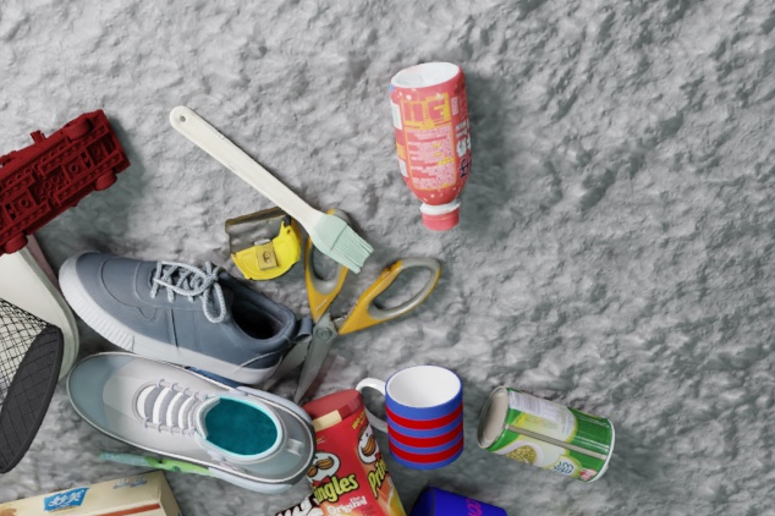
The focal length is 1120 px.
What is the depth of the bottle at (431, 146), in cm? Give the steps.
Edge pixels: (424, 63), (440, 230)
Actual span across the view ≈ 14.4 cm
Span in the image = √((440 − 424)² + (230 − 63)²) = 168 px
Depth = focal length × actual span / span in the image = 1120 × 14.4 / 168 = 96.0 cm
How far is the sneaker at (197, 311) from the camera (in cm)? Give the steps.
Edge pixels: (58, 273), (296, 343)
Actual span across the view ≈ 23.0 cm
Span in the image = √((296 − 58)² + (343 − 273)²) = 248 px
Depth = focal length × actual span / span in the image = 1120 × 23.0 / 248 = 103.9 cm
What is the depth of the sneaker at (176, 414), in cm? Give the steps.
Edge pixels: (68, 376), (313, 459)
Actual span across the view ≈ 23.5 cm
Span in the image = √((313 − 68)² + (459 − 376)²) = 259 px
Depth = focal length × actual span / span in the image = 1120 × 23.5 / 259 = 101.6 cm
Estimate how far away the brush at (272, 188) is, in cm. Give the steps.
Edge pixels: (177, 107), (364, 262)
Actual span across the view ≈ 21.5 cm
Span in the image = √((364 − 177)² + (262 − 107)²) = 243 px
Depth = focal length × actual span / span in the image = 1120 × 21.5 / 243 = 99.1 cm
